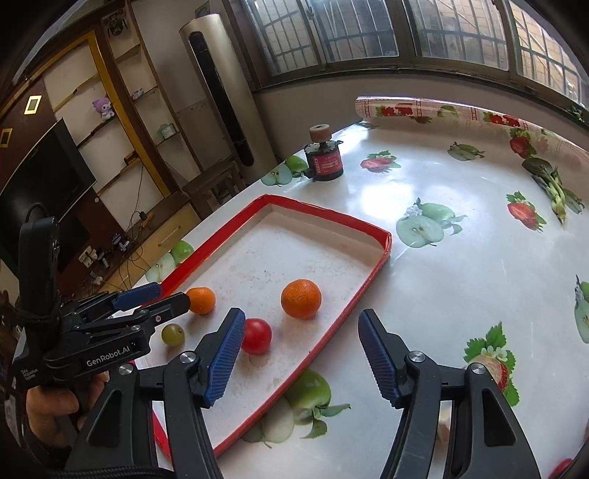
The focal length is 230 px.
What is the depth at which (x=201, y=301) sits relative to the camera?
225mm

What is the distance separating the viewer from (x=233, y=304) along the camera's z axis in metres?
0.242

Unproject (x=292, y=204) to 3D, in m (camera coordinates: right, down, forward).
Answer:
(-0.011, -0.067, 0.300)

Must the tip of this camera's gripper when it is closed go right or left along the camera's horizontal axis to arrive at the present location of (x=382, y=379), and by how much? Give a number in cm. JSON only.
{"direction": "right", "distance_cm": 3.3}

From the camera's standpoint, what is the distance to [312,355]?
157 millimetres

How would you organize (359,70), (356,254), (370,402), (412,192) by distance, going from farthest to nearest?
1. (359,70)
2. (412,192)
3. (356,254)
4. (370,402)

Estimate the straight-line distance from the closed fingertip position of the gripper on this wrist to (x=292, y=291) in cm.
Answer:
6.9

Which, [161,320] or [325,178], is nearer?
[161,320]

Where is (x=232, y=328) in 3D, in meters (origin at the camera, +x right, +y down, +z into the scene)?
(-0.032, 0.035, 0.099)

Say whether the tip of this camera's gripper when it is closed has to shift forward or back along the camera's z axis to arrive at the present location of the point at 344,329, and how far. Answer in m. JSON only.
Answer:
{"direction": "forward", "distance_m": 0.063}

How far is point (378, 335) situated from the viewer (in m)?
0.092

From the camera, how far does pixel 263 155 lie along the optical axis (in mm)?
1895

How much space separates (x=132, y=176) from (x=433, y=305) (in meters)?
2.143

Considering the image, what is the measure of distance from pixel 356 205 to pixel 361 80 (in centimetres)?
129.6

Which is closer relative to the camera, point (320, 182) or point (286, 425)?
point (286, 425)

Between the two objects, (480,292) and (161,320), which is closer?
(161,320)

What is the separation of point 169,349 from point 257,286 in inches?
5.27

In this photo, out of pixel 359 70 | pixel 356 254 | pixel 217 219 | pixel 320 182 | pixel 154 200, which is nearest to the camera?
pixel 356 254

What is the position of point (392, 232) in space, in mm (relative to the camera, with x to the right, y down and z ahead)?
(109, -25, 253)

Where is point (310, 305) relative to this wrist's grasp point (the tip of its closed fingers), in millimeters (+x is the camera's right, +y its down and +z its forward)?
(8, 8, 62)

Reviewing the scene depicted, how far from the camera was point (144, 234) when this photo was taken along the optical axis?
4.760 feet

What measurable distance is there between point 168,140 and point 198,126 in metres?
0.319

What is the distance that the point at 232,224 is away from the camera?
0.308 metres

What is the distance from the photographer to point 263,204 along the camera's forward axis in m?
0.332

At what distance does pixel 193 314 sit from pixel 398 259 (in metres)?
0.244

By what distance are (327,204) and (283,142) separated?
6.354 feet

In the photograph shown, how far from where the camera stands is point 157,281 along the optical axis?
0.299 metres
